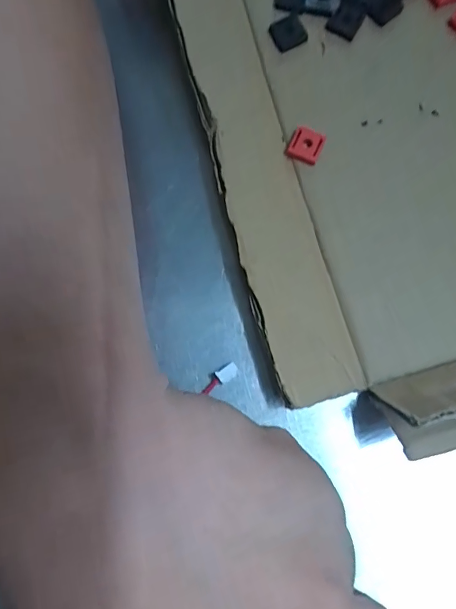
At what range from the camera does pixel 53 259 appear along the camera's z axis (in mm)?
109

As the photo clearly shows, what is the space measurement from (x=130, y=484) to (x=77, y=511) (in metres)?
0.012

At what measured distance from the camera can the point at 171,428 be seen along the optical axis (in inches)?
4.16

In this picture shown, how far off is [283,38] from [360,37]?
0.035 m

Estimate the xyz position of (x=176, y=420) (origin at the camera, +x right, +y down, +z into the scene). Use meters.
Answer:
(-0.013, 0.029, 0.107)

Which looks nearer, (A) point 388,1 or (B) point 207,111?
(B) point 207,111

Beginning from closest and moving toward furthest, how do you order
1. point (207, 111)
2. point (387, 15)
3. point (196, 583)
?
point (196, 583) → point (207, 111) → point (387, 15)

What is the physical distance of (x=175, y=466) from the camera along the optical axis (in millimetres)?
102

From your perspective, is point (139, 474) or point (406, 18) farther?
point (406, 18)

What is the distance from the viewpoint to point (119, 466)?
0.097 m

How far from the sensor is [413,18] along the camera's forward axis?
0.649ft

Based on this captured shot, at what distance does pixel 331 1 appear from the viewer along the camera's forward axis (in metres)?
0.194

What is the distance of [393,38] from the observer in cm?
19.6

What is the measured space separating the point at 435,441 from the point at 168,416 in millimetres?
92

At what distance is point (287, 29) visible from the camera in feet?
0.628

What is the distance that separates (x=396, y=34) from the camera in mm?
197

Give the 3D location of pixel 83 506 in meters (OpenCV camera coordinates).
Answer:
(-0.031, 0.043, 0.092)

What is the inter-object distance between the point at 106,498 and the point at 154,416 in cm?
2.0

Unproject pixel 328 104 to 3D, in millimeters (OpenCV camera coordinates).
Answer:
(43, -86, 186)

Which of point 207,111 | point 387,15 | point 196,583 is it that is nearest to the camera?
point 196,583

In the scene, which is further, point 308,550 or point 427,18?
point 427,18

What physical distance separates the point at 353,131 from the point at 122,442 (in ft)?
0.519
